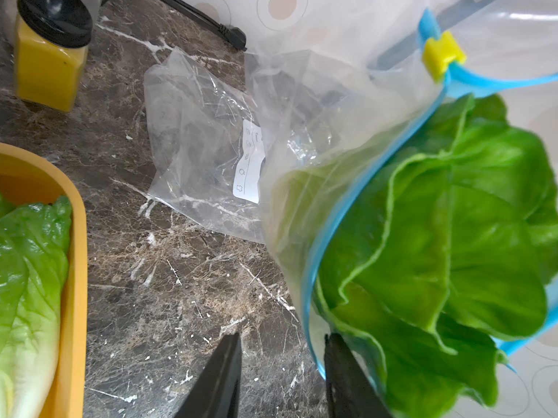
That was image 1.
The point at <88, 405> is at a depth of twenty-two centimetres.
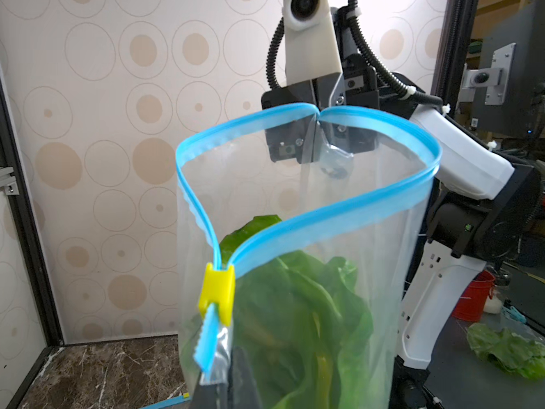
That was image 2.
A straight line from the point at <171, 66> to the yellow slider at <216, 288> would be sixty-one centimetres long.
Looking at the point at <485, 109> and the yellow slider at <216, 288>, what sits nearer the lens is the yellow slider at <216, 288>.
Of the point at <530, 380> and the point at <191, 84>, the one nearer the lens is the point at <191, 84>.
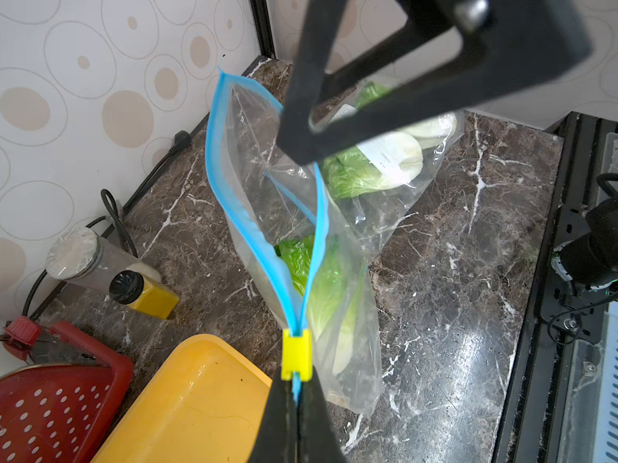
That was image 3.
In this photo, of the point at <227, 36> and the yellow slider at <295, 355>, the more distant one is the point at <227, 36>.
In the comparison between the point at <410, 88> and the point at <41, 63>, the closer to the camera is the point at <410, 88>.
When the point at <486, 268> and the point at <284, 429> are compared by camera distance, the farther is the point at <486, 268>.
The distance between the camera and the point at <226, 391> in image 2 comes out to seven centimetres.
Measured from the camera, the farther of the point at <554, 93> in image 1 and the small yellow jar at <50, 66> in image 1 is the point at <554, 93> in image 1.
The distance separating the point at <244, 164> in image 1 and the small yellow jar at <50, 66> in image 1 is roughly twenty-six centimetres.
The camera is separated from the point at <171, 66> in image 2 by fifty-eight centimetres.
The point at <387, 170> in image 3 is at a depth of forty-three centimetres.
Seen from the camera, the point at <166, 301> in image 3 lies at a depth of forty centimetres.
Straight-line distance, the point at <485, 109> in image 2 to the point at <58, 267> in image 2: one hundred twelve centimetres.
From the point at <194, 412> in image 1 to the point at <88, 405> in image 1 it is twenty-five centimetres.
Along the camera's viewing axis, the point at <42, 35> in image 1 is nineteen centimetres out.
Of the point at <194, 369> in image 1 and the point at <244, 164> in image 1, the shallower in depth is the point at <194, 369> in image 1.
